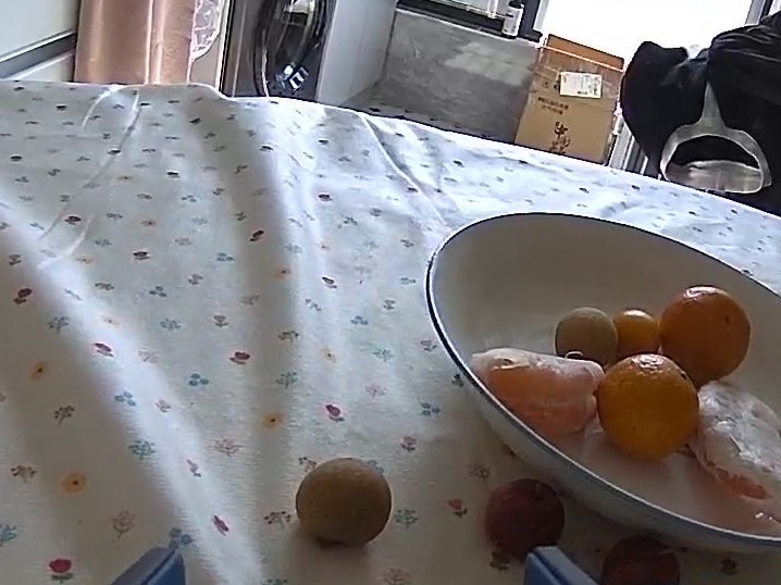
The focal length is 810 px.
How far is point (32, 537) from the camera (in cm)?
21.3
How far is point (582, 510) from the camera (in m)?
0.262
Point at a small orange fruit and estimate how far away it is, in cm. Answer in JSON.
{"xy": [635, 330], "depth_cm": 32.4}
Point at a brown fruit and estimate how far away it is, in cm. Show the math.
Pixel: (345, 497)
Endpoints: (296, 497), (391, 506)
Size in pixels = √((391 − 296)² + (506 − 497)²) = 95 px
Real size ≈ 2.7 cm
Distance = focal length × real size ÷ size in pixels = 810 × 2.7 ÷ 95 = 23.0 cm
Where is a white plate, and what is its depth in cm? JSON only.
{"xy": [503, 281], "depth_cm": 33.5}
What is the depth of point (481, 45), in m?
2.673
